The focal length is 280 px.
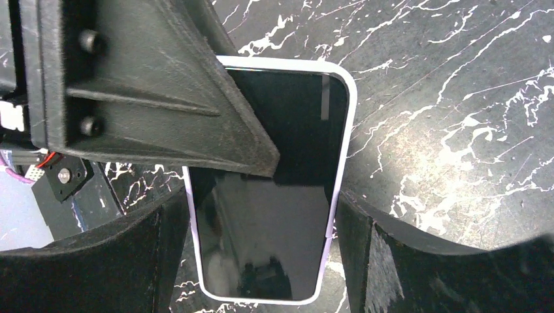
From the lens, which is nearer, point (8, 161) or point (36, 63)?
point (36, 63)

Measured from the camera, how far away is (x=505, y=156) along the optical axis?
0.672ft

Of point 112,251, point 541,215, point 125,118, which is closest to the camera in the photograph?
point 112,251

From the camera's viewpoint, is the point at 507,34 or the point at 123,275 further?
the point at 507,34

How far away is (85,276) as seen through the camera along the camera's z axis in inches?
2.49

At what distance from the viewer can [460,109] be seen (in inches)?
8.49

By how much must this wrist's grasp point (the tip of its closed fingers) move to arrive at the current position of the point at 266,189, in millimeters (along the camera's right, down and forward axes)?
(2, -3, -11)

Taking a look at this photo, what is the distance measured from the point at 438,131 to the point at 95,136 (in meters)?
0.23

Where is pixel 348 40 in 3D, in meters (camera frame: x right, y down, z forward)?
(0.062, -0.105, 0.248)

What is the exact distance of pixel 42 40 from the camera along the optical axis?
0.08 meters

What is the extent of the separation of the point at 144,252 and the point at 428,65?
9.30 inches

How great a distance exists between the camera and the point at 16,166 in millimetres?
413

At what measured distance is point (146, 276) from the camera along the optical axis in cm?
9.2

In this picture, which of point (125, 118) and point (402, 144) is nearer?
point (125, 118)

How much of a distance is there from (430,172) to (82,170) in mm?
393

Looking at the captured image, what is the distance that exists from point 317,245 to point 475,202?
13.9 centimetres

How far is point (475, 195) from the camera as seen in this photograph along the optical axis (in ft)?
0.69

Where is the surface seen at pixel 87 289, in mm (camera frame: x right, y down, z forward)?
(-43, 30, 64)

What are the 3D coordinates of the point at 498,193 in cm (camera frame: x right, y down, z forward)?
(16.2, 2.5, 20.5)

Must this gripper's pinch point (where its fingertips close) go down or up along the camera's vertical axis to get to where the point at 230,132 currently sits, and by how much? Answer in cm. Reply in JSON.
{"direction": "up", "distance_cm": 2.8}

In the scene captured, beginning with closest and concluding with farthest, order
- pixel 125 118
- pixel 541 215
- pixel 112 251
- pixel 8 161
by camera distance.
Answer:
pixel 112 251
pixel 125 118
pixel 541 215
pixel 8 161

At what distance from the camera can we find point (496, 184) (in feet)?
0.68

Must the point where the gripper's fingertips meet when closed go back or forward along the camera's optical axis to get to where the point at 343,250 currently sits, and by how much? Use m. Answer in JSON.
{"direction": "back", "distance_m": 0.025}

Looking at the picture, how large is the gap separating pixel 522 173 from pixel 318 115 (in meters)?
0.18

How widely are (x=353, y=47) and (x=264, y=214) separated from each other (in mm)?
177

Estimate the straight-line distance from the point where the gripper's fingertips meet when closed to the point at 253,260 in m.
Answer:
0.04

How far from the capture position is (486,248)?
20.7cm
